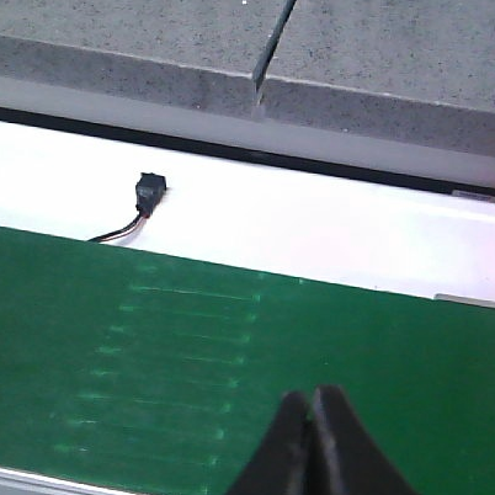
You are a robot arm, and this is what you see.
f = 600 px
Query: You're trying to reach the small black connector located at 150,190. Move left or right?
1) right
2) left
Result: 2) left
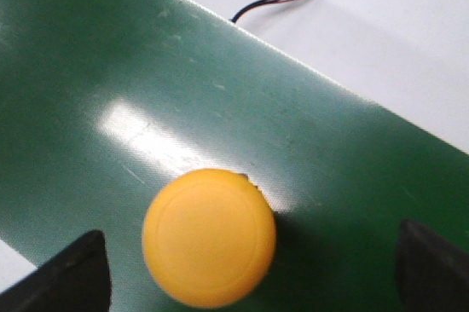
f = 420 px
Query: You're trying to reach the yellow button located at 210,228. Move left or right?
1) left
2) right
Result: 1) left
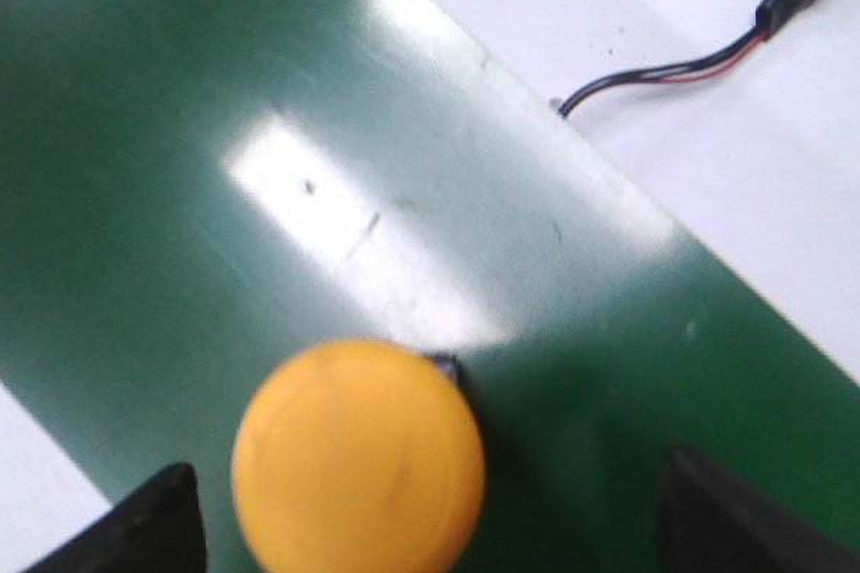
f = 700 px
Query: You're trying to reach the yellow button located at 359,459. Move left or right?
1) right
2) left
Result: 2) left
